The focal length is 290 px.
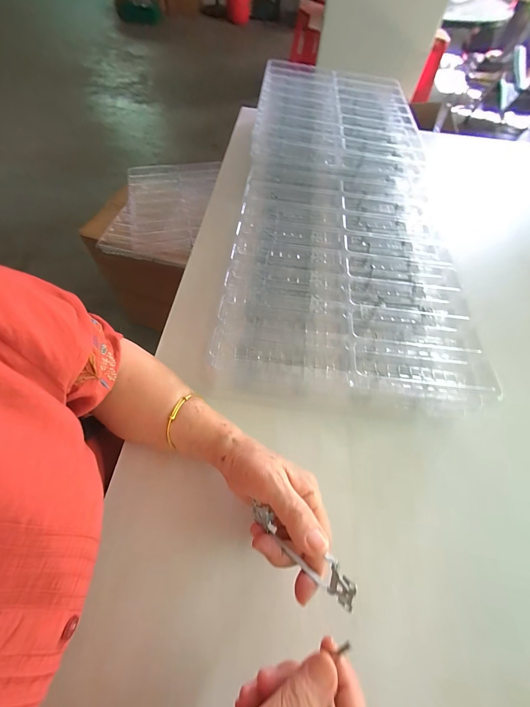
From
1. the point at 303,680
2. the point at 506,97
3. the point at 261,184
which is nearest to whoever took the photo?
the point at 303,680

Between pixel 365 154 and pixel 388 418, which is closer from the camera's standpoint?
pixel 388 418

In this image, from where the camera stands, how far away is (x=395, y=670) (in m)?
0.268

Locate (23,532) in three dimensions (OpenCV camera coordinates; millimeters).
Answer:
(-146, 108, 173)

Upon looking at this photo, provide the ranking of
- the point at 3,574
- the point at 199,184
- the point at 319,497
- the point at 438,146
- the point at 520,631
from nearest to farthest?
1. the point at 3,574
2. the point at 319,497
3. the point at 520,631
4. the point at 438,146
5. the point at 199,184

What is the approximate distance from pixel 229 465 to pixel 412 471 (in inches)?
9.64

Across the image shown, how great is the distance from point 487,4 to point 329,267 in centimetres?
235.8

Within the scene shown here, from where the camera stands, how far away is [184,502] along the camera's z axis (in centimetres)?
32.2

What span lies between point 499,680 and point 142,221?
112.8cm

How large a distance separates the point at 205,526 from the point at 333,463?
17.0cm

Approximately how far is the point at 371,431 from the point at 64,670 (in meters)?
0.392

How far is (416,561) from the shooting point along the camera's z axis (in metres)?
0.328

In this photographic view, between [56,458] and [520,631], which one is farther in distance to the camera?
[520,631]

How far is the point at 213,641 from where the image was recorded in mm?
271

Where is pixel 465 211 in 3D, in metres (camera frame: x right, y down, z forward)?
(0.636, -0.449, 0.907)

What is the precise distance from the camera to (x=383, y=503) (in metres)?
0.355

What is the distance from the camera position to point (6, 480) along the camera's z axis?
173mm

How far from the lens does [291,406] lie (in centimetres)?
38.5

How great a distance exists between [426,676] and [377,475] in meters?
0.177

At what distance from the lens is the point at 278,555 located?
0.251m

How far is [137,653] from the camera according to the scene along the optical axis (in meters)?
0.268

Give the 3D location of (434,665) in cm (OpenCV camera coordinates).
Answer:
(16.2, 29.8, 27.4)

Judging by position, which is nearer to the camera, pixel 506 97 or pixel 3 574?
pixel 3 574
